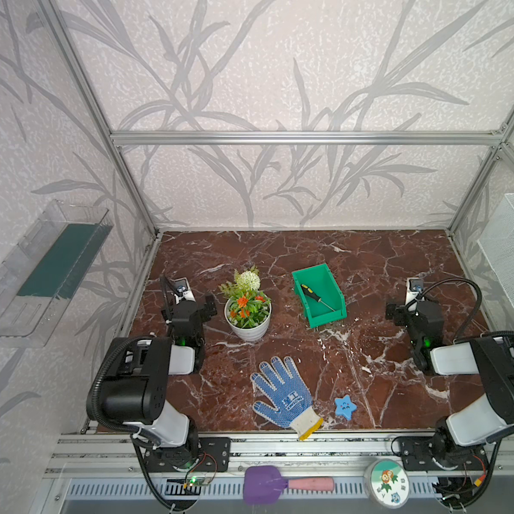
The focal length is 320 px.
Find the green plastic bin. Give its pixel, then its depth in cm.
(318, 292), 105.3 cm
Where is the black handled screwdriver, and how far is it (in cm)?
(309, 291), 103.0 cm
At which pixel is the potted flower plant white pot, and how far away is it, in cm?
(247, 310), 82.4 cm
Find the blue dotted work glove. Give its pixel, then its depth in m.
(293, 409), 0.818 m
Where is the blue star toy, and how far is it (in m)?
(345, 406), 0.811 m
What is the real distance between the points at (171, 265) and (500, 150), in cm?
114.6
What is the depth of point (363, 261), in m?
1.146
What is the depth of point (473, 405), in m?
0.576
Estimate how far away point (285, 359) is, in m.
0.901
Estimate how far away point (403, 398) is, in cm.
84.4
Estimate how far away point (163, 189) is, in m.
1.128
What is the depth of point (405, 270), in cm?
111.6
